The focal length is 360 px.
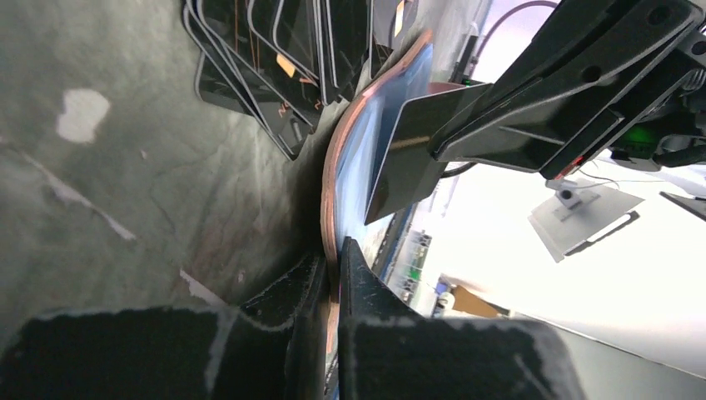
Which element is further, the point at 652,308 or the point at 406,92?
the point at 652,308

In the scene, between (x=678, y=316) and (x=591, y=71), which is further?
(x=678, y=316)

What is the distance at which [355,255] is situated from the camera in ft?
0.384

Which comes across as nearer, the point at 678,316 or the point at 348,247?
the point at 348,247

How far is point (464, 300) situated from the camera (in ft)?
8.060

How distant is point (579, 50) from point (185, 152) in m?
0.197

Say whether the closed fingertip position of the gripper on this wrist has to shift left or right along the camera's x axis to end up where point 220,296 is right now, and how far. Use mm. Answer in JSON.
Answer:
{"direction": "left", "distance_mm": 27}

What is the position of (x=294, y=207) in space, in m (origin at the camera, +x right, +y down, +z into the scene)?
(-0.019, 0.002, 0.116)

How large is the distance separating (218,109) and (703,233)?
198.2 centimetres

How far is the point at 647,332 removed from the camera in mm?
2160

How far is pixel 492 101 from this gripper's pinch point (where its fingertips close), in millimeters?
110

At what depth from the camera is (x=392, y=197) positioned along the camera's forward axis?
20.4cm

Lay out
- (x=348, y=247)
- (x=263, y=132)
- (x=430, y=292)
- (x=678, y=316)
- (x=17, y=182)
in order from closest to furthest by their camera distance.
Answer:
(x=17, y=182), (x=263, y=132), (x=348, y=247), (x=430, y=292), (x=678, y=316)

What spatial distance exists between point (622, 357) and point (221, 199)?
10.190ft

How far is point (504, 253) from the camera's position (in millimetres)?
1902

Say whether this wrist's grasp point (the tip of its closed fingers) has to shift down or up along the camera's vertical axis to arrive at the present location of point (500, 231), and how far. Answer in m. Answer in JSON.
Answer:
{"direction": "down", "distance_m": 0.123}

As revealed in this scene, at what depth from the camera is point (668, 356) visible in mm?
2315

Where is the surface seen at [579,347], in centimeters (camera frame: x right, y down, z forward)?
(154.2, 97.9, 240.6)

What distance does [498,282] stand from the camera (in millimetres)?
2225

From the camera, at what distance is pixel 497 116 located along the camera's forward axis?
0.180 m

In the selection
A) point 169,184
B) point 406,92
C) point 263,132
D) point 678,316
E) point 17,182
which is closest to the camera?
point 17,182

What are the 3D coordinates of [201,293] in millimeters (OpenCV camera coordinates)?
(-35, 21, 83)

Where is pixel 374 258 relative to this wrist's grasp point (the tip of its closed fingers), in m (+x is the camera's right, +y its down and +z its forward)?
(0.025, 0.031, 0.158)

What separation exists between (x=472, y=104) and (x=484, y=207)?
5.033 ft

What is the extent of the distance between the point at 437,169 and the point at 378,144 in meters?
0.058

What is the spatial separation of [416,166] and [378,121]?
46 mm

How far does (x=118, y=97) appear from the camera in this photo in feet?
0.162
